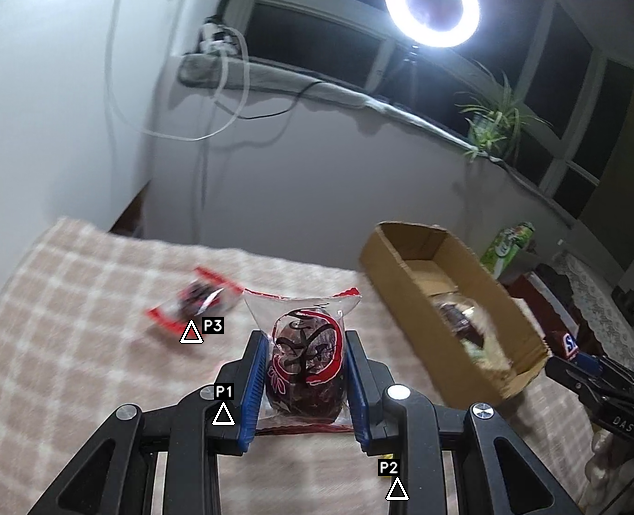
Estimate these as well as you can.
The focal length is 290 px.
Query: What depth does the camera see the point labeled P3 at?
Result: About 19.6 centimetres from the camera.
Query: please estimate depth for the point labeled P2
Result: The depth is 4.5 centimetres.
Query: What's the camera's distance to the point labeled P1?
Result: It's 6.8 centimetres away.
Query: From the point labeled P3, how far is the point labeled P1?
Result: Roughly 14.5 centimetres.
